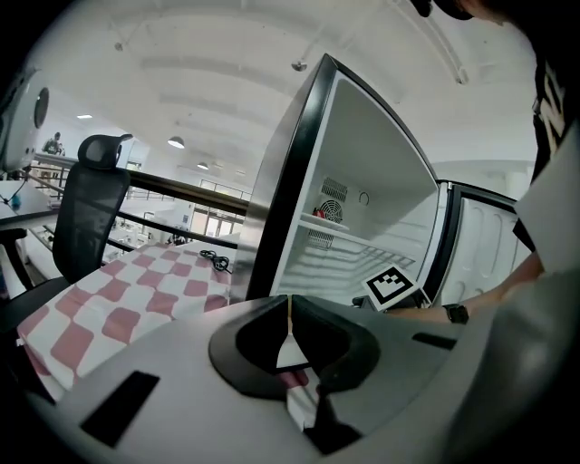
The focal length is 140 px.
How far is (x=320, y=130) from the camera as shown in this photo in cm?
10.9

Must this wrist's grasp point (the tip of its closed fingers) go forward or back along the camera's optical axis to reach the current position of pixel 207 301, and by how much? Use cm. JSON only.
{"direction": "forward", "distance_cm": 18.2}

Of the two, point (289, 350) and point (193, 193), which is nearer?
point (289, 350)

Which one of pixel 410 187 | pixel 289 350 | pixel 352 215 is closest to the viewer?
pixel 289 350

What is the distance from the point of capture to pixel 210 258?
0.51m

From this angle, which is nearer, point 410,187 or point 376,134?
point 376,134

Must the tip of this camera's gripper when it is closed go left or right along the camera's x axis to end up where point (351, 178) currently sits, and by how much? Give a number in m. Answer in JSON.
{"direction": "right", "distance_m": 0.172}

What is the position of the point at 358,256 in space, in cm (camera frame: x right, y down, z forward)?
(23.9, 8.8, 44.0)

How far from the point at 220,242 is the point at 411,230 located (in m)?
0.77

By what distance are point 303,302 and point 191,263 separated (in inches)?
20.00

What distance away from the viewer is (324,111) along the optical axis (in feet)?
0.35

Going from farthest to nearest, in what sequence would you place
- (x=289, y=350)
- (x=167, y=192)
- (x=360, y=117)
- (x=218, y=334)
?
(x=167, y=192) > (x=289, y=350) > (x=360, y=117) > (x=218, y=334)

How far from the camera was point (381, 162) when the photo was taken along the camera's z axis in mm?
249

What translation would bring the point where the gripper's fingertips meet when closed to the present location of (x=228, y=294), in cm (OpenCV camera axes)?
(-17.6, 12.4, 23.3)

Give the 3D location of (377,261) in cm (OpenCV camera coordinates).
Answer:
(26.9, 9.5, 37.1)

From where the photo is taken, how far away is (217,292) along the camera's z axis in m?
0.34

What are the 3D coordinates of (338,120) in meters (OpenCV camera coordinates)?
(0.079, -0.179, 0.178)

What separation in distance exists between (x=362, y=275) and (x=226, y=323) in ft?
1.49

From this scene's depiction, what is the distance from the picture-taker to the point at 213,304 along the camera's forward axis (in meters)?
0.29

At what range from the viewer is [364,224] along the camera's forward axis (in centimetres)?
42.0

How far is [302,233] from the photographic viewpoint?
1.174ft

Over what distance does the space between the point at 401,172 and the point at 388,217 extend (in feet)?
0.50

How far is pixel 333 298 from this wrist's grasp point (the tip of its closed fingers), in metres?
0.37

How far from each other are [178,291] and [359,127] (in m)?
0.53

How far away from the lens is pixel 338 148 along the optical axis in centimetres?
25.3

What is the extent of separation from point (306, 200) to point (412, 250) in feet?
1.01
